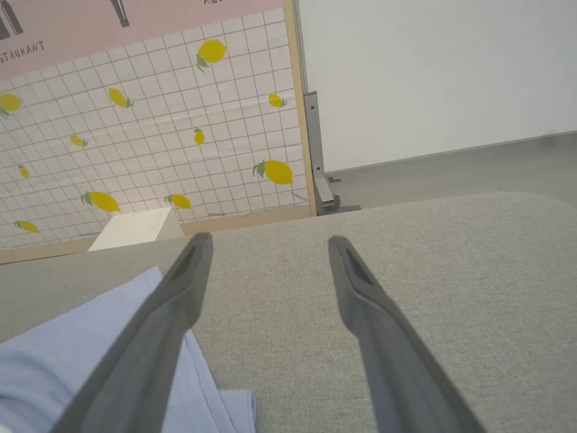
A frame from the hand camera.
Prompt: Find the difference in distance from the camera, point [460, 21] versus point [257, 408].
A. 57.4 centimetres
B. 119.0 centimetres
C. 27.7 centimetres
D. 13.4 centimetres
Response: A

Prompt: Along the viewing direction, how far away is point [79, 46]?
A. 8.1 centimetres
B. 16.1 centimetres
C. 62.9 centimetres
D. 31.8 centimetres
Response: C

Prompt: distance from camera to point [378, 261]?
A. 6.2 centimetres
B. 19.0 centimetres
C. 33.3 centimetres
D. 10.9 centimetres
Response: C

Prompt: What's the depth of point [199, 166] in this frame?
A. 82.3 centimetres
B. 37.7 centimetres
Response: A

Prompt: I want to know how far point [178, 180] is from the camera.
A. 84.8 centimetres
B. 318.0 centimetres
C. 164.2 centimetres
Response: A

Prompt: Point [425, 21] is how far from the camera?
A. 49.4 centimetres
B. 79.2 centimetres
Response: B

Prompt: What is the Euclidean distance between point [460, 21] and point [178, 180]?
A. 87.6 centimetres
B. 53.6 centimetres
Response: A

